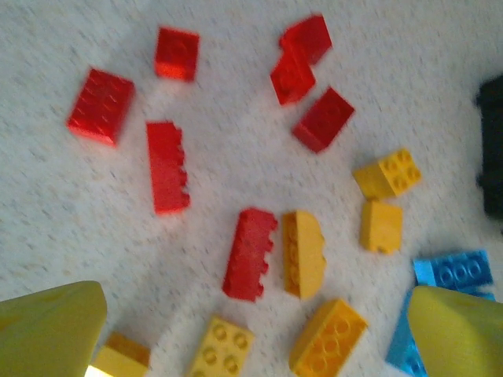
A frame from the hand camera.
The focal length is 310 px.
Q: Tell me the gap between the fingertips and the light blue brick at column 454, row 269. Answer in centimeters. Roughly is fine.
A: 25 cm
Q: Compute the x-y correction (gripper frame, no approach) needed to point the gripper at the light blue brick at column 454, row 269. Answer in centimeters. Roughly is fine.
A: 17 cm to the right, 11 cm down
